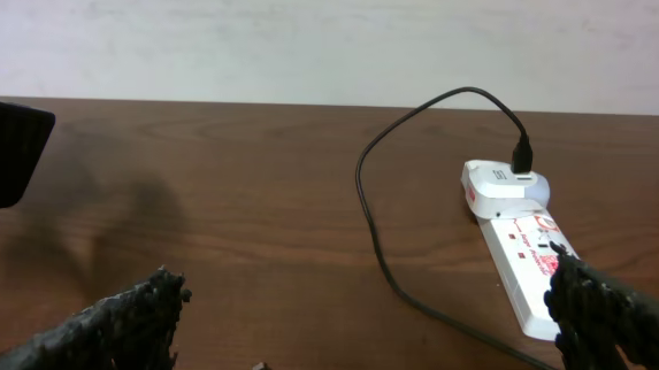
distance left right from fingers to the white adapter at (507, 195)?
A) 13.4 cm to the right
B) 13.4 cm to the left
-> A
how far forward along the gripper's axis is the white adapter at (507, 195) relative to the finger tips
A) 21.7 cm
B) 11.9 cm
-> A
